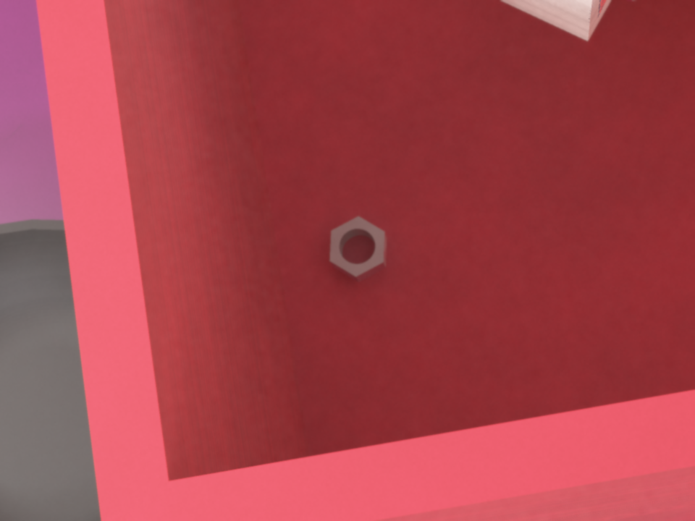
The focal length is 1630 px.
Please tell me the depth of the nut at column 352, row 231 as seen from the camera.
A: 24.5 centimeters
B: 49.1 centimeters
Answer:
B
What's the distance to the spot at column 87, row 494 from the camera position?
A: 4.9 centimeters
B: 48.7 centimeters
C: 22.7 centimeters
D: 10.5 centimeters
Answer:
B
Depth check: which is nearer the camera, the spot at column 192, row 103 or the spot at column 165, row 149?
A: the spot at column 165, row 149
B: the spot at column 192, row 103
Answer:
A
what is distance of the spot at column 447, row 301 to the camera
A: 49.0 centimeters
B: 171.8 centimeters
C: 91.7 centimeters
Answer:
A
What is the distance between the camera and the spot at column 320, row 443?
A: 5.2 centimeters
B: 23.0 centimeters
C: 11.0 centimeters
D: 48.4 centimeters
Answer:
D
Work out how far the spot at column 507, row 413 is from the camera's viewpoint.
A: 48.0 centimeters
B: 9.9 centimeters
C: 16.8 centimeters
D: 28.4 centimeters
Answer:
A
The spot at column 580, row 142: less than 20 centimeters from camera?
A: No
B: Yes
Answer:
A
